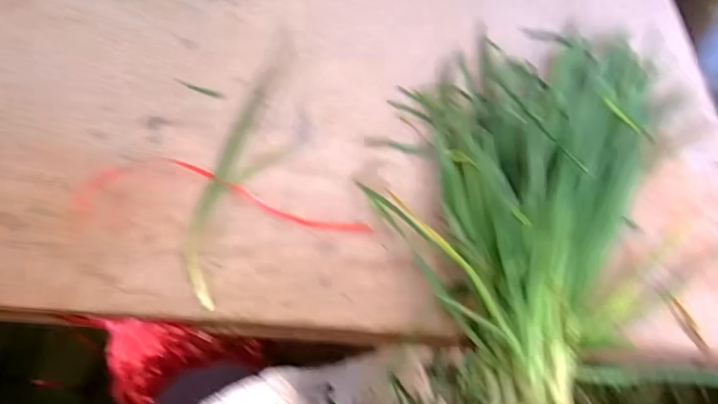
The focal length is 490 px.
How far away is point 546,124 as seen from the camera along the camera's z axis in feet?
1.48

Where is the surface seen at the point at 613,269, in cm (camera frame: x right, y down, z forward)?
(20.9, 5.5, 40.0)

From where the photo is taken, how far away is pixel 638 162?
445 millimetres

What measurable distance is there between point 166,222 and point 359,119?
0.21 metres

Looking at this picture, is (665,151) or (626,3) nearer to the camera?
(665,151)

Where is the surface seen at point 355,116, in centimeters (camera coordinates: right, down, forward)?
(-0.4, -8.8, 50.2)

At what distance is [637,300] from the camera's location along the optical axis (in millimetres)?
388

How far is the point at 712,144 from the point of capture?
0.46 meters

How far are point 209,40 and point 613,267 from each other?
489 millimetres

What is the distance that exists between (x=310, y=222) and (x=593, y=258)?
0.780 feet

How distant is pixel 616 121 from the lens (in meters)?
0.46

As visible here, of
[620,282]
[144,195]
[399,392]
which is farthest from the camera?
[399,392]

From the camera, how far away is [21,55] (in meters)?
0.58

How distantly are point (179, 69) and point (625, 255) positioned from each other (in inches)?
19.44

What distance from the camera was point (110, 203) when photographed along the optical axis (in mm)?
451

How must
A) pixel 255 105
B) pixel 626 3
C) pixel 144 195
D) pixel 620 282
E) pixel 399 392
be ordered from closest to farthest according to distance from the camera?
1. pixel 620 282
2. pixel 144 195
3. pixel 255 105
4. pixel 626 3
5. pixel 399 392

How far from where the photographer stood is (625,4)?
1.907 ft

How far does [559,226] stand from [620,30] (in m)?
0.31

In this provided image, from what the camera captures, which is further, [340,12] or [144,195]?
[340,12]

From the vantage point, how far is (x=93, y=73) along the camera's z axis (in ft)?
1.84

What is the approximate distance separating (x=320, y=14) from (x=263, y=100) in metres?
0.16

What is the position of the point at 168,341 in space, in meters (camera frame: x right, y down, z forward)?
(-0.158, 0.116, 0.404)

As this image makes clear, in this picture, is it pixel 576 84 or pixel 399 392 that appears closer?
pixel 576 84
